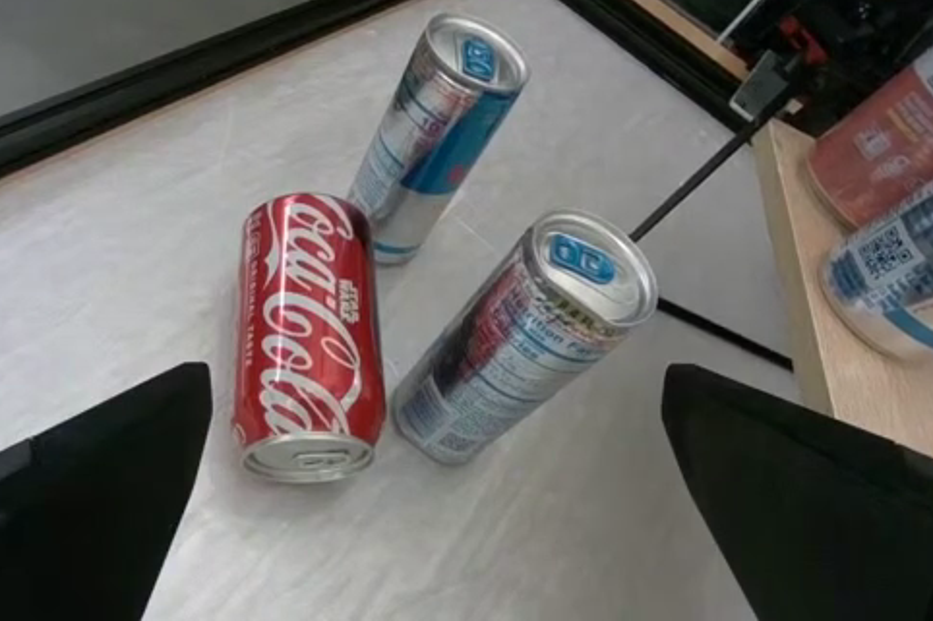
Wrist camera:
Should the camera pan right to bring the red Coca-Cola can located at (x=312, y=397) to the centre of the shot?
no
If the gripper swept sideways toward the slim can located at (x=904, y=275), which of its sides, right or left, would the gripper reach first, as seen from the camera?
left
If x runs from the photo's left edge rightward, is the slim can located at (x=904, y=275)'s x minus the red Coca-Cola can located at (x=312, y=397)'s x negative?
no
